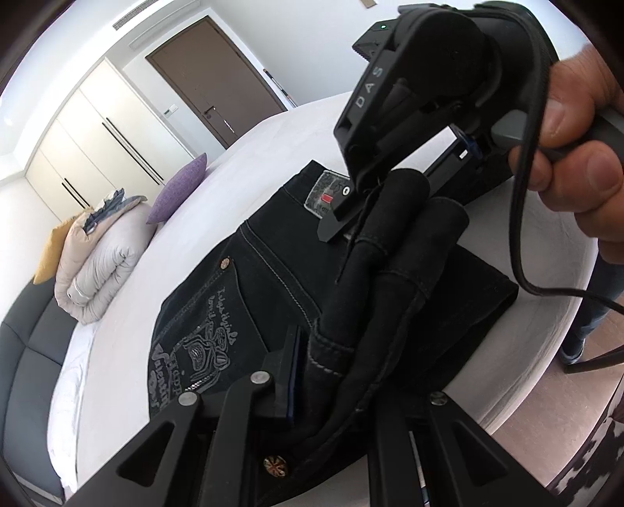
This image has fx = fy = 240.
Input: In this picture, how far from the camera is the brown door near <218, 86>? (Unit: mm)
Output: 2175 millimetres.
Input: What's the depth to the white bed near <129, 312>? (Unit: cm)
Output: 49.7 centimetres.
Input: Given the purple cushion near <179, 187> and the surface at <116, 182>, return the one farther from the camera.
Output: The surface at <116, 182>.
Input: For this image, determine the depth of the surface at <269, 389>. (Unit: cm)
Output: 7.8 centimetres.
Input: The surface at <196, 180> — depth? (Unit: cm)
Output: 98.0 centimetres.
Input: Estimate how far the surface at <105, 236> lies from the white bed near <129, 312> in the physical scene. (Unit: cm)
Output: 57.4 centimetres.
